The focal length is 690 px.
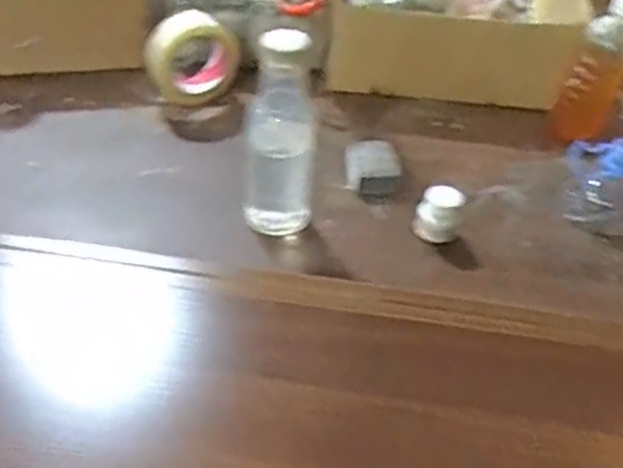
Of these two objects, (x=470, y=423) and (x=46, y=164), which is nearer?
(x=470, y=423)

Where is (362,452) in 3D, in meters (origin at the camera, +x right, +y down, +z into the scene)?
(0.035, 0.150, 0.475)

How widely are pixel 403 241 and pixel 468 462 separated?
302mm

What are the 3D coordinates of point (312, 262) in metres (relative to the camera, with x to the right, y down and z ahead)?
(0.000, 0.030, 0.724)

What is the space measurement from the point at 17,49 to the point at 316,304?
1.900ft

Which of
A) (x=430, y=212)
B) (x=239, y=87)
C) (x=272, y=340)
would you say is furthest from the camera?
(x=239, y=87)

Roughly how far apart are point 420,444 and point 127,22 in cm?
66.5

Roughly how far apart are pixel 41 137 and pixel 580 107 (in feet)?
2.011

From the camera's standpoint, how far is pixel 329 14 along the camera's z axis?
85.6 centimetres

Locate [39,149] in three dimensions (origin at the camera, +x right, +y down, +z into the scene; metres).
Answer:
(-0.308, -0.095, 0.770)

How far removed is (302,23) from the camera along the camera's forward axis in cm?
88.0

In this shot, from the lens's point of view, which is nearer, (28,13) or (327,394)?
(327,394)

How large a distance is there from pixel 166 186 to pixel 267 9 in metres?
0.264

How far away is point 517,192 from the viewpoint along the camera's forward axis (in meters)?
0.787

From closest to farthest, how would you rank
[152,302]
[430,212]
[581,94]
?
[152,302]
[430,212]
[581,94]

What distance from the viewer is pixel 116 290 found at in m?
0.590

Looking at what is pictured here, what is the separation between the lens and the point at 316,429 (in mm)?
482

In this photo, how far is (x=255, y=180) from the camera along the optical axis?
705 millimetres

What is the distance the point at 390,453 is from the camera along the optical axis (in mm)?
477

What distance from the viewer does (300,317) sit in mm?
555

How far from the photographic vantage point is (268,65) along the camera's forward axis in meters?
0.620

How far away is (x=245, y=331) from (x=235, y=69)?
0.440 metres

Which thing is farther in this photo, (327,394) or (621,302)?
(621,302)
